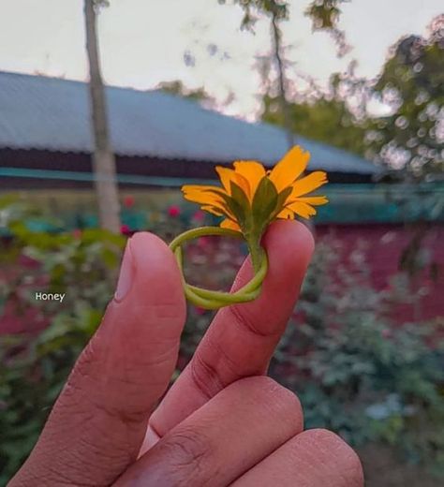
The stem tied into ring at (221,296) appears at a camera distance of 29.9 cm.
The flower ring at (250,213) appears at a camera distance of 31.2 cm.
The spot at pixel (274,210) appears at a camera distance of 31.4 cm.
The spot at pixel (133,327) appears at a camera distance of 29.5 cm.
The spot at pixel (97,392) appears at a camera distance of 31.0 cm.
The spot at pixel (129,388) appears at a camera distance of 30.3 cm.
